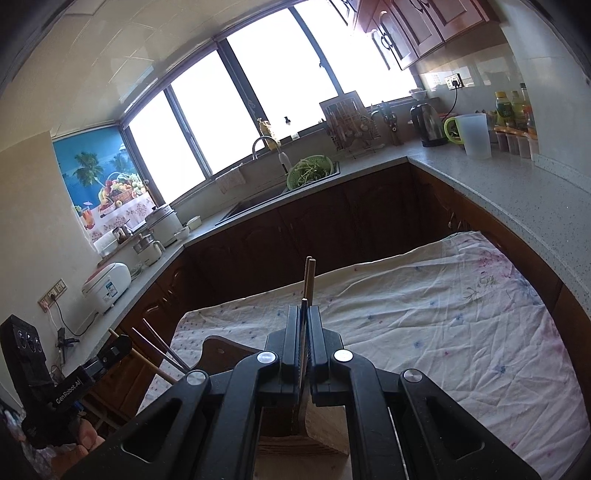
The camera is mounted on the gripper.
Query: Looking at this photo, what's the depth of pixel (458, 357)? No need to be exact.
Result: about 9 inches
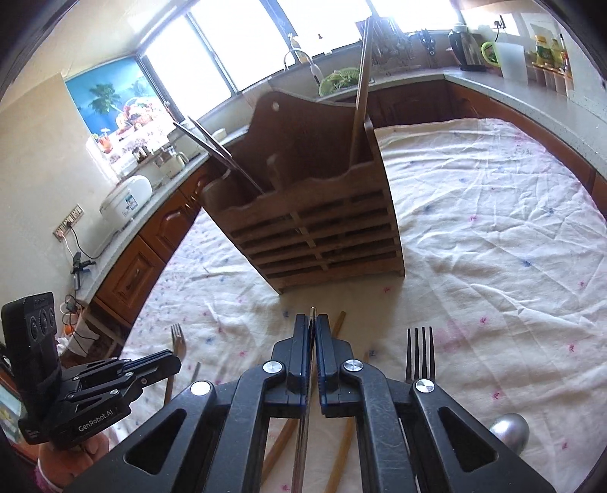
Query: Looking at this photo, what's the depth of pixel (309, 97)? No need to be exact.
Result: about 54 inches
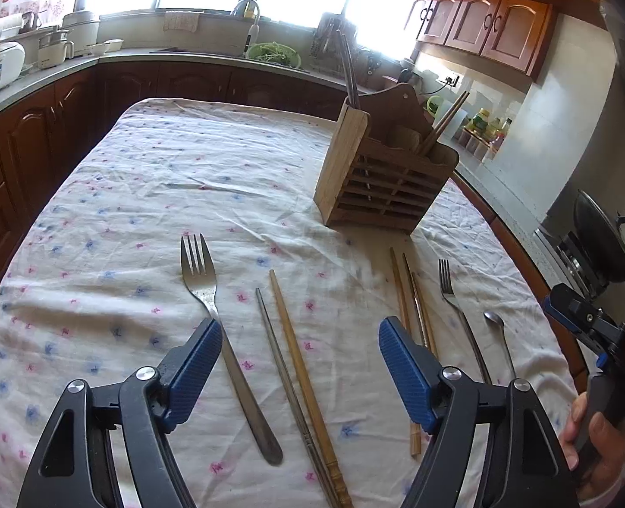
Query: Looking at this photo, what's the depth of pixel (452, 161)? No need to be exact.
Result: about 12 inches
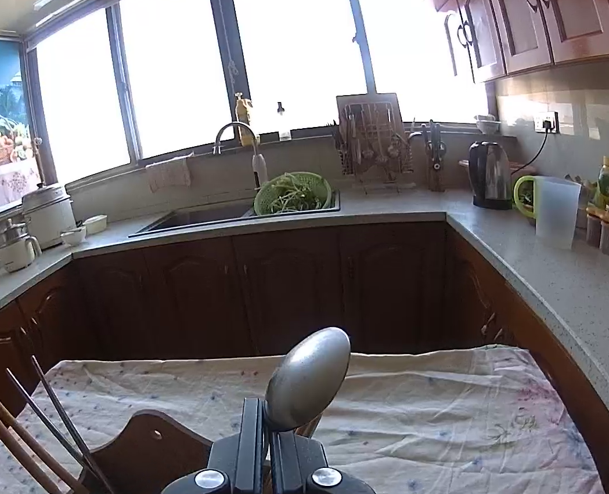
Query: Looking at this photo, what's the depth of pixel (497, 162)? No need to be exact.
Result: about 43 inches
